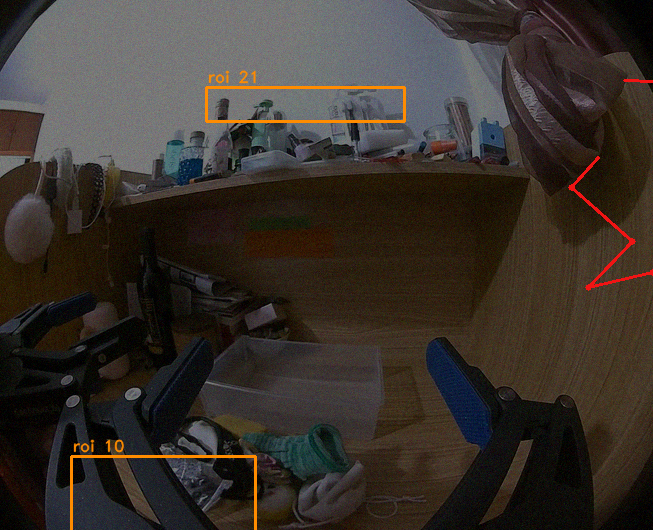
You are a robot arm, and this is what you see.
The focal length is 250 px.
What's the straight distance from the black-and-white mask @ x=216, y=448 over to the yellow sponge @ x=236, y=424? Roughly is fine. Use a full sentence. The direct distance between the black-and-white mask @ x=216, y=448 and the yellow sponge @ x=236, y=424 works out to 6 centimetres.
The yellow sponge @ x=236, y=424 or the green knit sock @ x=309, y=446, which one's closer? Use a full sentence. Between the green knit sock @ x=309, y=446 and the yellow sponge @ x=236, y=424, the lens is nearest to the green knit sock.
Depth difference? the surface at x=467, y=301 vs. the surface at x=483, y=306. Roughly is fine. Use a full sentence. Measured from the camera, the surface at x=467, y=301 sits behind the surface at x=483, y=306 by 7 centimetres.
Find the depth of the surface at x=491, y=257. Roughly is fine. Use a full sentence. In this image, the depth of the surface at x=491, y=257 is roughly 39 centimetres.
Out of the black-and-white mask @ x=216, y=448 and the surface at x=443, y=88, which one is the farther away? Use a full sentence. Of the black-and-white mask @ x=216, y=448 and the surface at x=443, y=88, the more remote from the camera is the surface at x=443, y=88.
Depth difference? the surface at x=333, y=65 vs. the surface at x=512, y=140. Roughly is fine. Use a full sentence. In this image, the surface at x=333, y=65 is behind the surface at x=512, y=140 by roughly 20 centimetres.
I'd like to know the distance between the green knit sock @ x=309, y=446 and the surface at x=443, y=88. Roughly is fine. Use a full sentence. Measured in 3D, the distance from the green knit sock @ x=309, y=446 to the surface at x=443, y=88 is 71 centimetres.
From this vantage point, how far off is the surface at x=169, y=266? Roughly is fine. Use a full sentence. The camera's distance to the surface at x=169, y=266 comes out to 46 centimetres.
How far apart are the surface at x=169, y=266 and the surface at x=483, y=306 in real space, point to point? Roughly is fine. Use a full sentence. The 3D distance between the surface at x=169, y=266 and the surface at x=483, y=306 comes to 65 centimetres.
